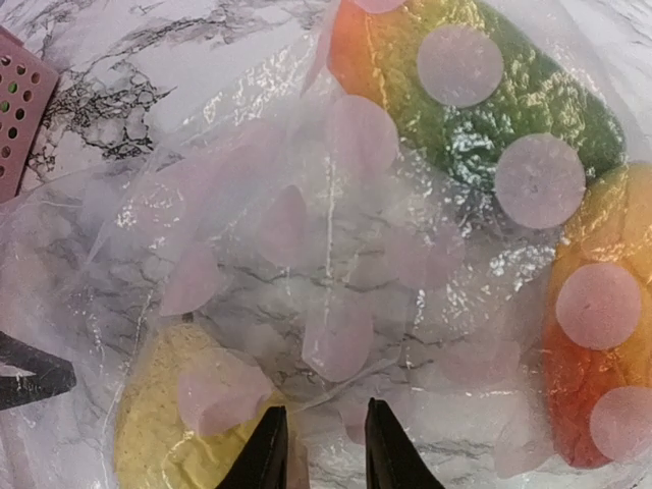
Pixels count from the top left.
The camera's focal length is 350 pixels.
Prompt: Point (532, 471) or point (77, 168), which one's closer?
Response: It looks like point (532, 471) is nearer.

Prompt: Depth reading at point (270, 167)? In centimeters, please.
Response: I'd say 15.6cm.

Prompt: Estimate the distance between the camera and point (362, 373). In centimeters, please.
Response: I'd say 13.6cm.

